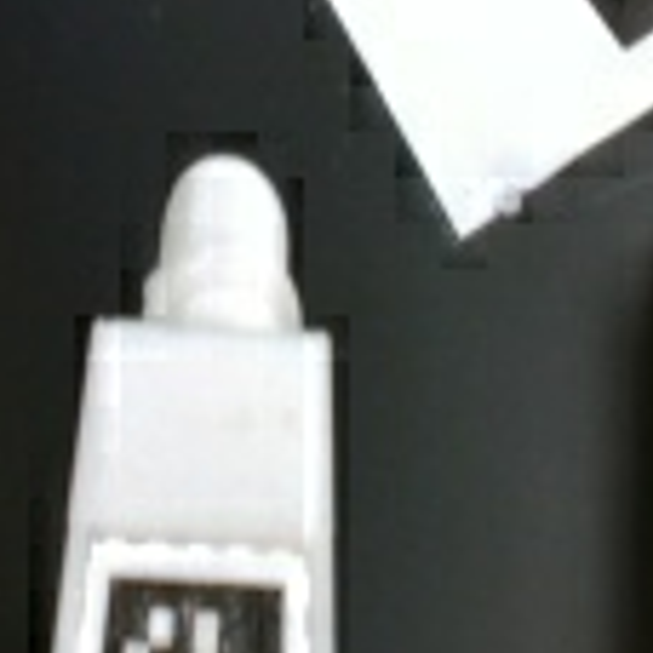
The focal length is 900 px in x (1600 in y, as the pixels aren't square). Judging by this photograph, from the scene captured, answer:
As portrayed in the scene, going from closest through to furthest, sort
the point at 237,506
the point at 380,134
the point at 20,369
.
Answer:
the point at 237,506 < the point at 20,369 < the point at 380,134

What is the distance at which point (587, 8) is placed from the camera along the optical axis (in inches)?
8.11

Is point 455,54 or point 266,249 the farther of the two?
point 455,54

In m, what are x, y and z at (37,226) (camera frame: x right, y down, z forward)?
(-0.053, -0.010, 0.167)

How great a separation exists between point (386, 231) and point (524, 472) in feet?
0.127

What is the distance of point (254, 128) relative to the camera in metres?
0.182

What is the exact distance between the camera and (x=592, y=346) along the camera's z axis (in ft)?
0.537

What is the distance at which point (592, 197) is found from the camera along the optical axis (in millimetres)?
180

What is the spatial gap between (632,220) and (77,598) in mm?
121

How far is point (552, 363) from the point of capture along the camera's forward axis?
16.1cm

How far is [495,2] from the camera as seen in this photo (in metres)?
0.205

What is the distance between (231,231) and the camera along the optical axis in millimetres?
130

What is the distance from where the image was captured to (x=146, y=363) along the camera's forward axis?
0.112 m

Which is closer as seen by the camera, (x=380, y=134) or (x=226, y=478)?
(x=226, y=478)

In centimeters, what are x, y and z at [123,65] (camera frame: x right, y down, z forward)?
(-4.2, -3.0, 18.8)

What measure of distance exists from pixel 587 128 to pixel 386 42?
43mm

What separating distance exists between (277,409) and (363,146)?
7.8cm

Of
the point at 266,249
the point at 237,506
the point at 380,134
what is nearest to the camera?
the point at 237,506

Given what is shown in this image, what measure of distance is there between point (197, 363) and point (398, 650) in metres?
0.043

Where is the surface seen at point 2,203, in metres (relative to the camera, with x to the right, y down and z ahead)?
(-0.060, -0.013, 0.169)

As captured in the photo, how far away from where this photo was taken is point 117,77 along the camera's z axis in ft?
0.610

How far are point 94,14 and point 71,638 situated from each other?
4.53 inches

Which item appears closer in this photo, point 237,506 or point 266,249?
point 237,506
